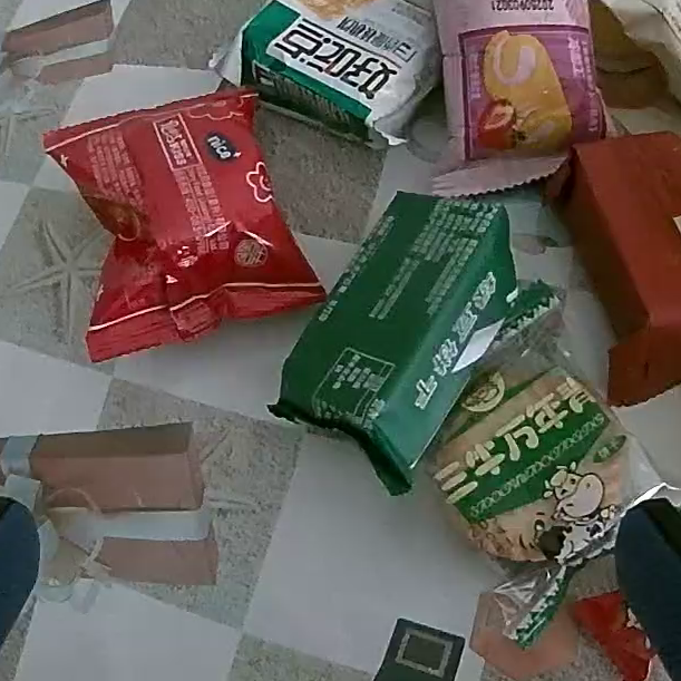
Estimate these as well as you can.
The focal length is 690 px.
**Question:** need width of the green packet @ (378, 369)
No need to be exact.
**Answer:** Roughly 4 centimetres

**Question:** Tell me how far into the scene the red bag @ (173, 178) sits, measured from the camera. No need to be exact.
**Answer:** Roughly 19 centimetres

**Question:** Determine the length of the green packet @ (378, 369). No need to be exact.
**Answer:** Roughly 7 centimetres

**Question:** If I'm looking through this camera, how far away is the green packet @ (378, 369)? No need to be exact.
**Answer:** Roughly 16 centimetres

